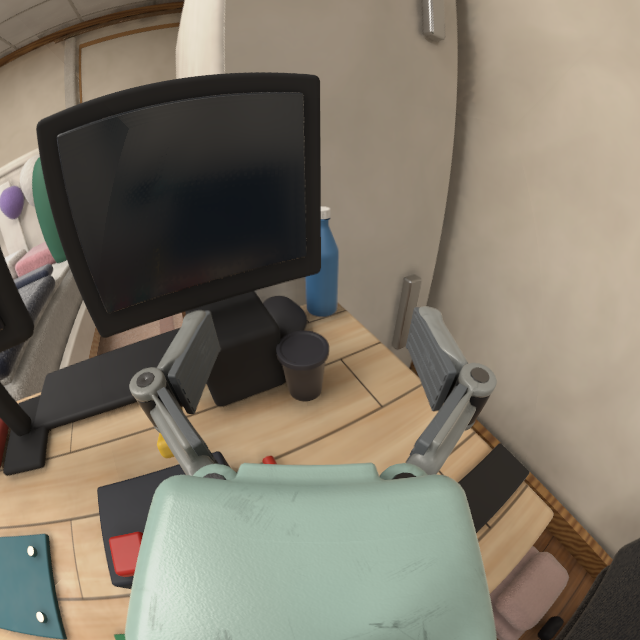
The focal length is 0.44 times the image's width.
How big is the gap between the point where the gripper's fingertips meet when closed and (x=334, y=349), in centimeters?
37.7

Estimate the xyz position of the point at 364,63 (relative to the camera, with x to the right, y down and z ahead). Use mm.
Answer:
(99, -573, 443)

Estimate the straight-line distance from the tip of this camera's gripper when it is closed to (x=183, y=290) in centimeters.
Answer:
27.2

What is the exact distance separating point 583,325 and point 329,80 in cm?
90.1

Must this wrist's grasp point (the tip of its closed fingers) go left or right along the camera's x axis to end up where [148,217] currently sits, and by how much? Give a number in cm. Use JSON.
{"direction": "left", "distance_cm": 18.9}

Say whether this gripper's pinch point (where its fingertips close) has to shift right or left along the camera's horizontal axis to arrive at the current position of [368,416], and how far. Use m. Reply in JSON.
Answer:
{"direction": "right", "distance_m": 0.075}

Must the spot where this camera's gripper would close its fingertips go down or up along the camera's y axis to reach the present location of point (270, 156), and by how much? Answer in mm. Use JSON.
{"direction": "up", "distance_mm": 200}

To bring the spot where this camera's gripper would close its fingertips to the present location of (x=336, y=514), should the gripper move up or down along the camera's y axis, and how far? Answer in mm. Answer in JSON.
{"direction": "down", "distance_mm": 33}

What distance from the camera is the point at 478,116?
62.9cm

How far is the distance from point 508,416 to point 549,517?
0.785m

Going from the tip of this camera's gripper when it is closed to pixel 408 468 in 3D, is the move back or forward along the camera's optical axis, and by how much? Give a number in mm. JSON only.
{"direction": "back", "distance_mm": 72}

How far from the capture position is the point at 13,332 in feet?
0.710

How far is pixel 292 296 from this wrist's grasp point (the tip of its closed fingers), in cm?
58.0

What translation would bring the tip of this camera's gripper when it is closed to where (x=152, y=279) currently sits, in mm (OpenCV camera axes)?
(-202, -54, 167)

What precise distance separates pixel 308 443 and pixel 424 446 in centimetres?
31.8

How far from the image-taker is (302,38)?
0.362 metres

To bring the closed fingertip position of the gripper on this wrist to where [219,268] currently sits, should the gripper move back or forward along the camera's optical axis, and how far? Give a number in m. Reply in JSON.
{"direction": "forward", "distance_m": 0.208}

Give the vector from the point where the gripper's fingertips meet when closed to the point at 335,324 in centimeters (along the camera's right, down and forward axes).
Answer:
(3.5, 0.5, 43.2)

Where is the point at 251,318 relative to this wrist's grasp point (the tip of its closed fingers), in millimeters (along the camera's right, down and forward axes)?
(-91, -6, 248)

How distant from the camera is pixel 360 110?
1.681 feet
